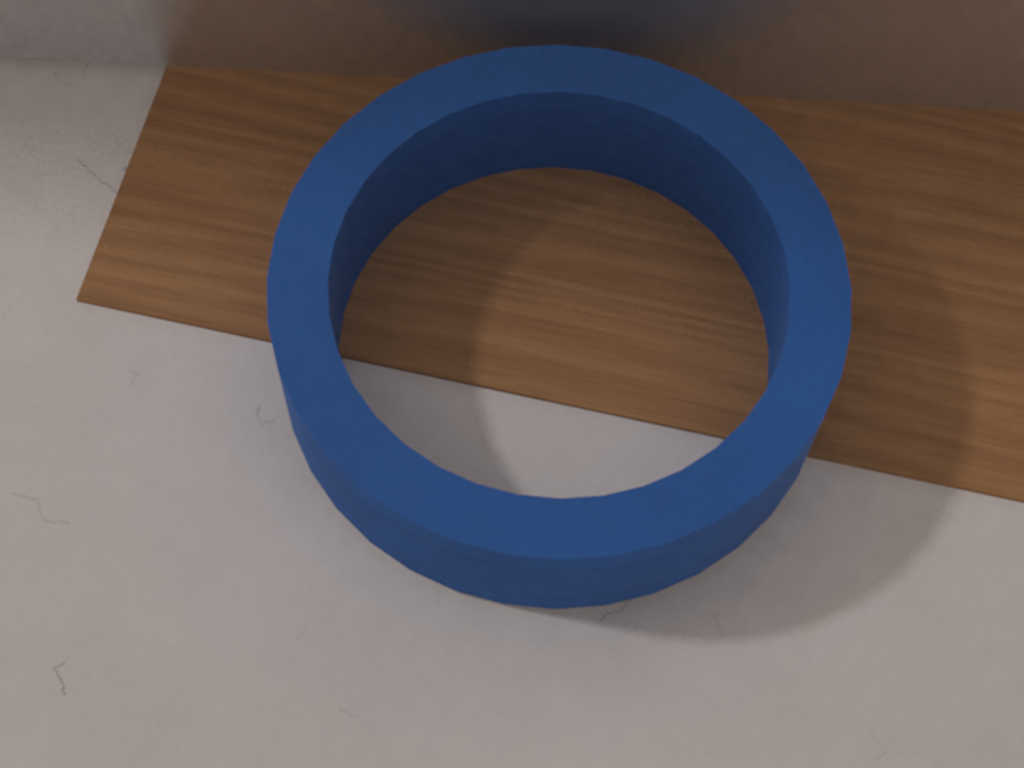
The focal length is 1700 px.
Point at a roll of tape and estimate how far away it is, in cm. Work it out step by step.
Pixel: (579, 131)
Edges: (285, 208), (814, 437)
Size in the image = sqrt((814 - 285)^2 + (437 - 208)^2) = 576 px
True size ≈ 9.5 cm
Distance = focal length * true size / size in the image = 1700 * 9.5 / 576 = 28.0 cm
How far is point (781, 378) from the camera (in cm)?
27.3
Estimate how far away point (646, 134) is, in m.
0.301
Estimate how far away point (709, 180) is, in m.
0.300
